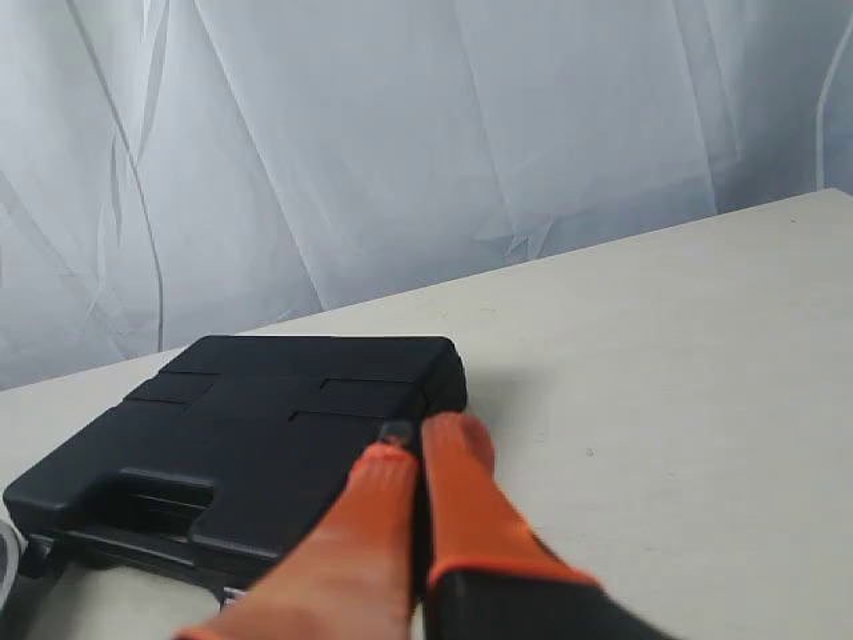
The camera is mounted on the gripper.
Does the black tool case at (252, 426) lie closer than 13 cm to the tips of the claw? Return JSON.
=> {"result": false}
